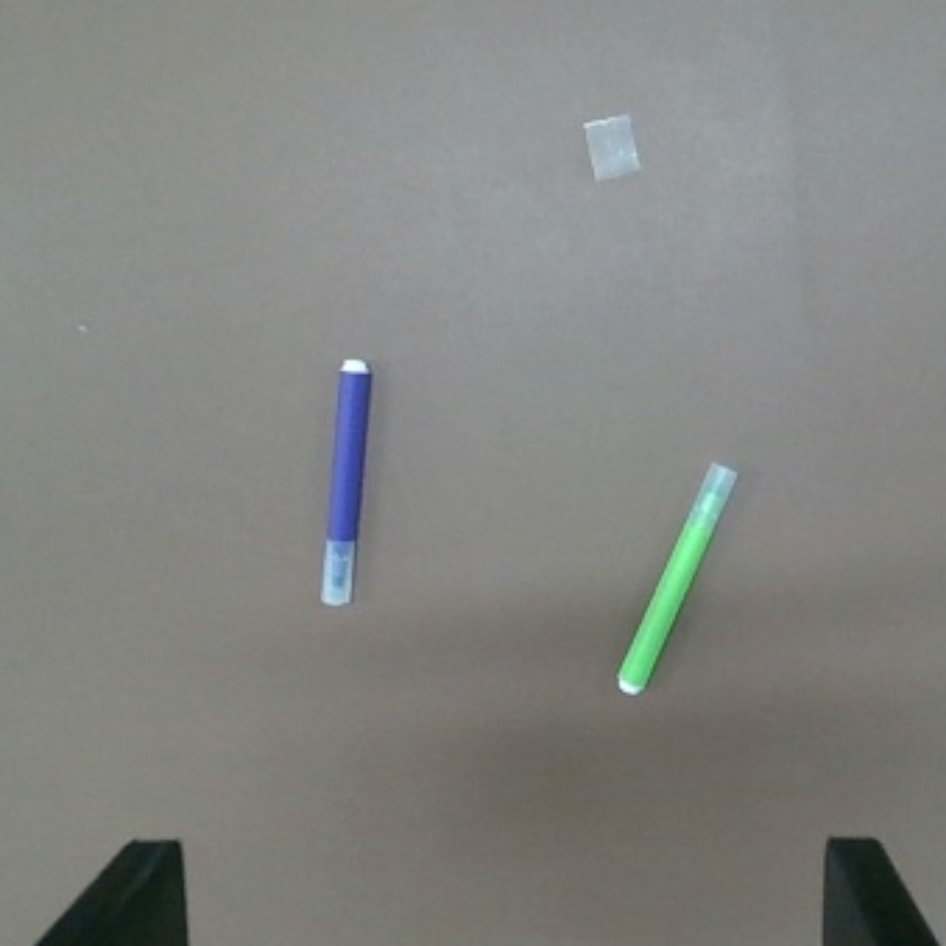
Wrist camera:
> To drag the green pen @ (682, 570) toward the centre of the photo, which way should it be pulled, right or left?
left
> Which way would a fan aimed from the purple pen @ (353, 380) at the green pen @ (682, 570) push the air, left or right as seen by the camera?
right
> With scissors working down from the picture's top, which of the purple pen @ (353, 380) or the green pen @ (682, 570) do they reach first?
the purple pen
